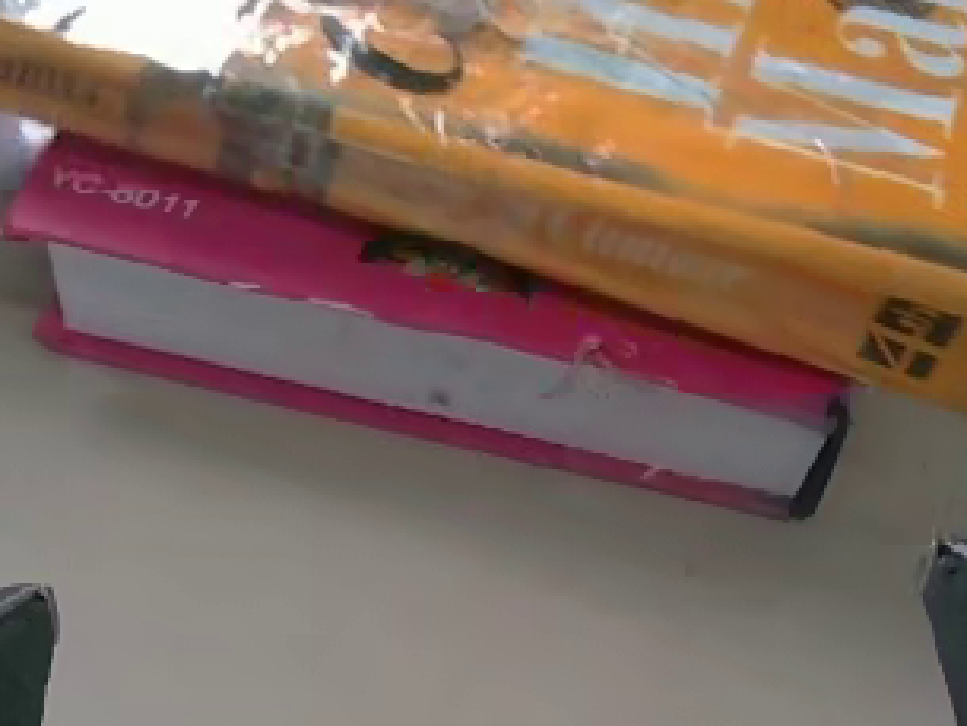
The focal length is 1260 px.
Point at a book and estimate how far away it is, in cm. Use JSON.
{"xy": [217, 283], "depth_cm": 23.0}
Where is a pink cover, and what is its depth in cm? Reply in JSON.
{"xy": [103, 198], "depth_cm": 23.4}
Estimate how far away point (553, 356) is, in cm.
22.4
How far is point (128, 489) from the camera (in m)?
0.23
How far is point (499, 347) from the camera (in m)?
0.23
